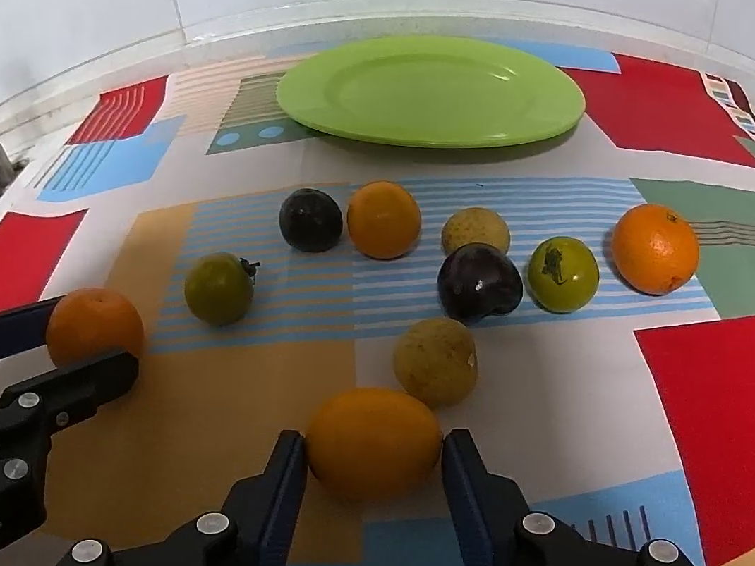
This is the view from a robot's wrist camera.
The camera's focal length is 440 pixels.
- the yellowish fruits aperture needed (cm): 3
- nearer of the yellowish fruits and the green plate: yellowish fruits
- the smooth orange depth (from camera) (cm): 10
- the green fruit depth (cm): 15
